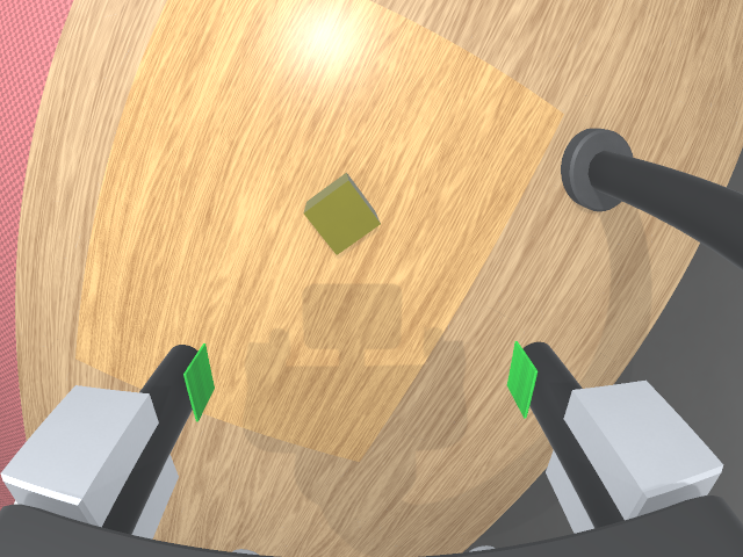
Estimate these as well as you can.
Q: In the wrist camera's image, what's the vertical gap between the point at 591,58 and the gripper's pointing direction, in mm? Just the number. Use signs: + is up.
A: 164
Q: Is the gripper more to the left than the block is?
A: no
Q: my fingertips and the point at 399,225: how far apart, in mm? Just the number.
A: 292
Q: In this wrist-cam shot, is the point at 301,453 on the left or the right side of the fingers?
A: left
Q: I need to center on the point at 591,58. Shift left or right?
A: right
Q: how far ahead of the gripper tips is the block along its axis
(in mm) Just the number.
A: 236
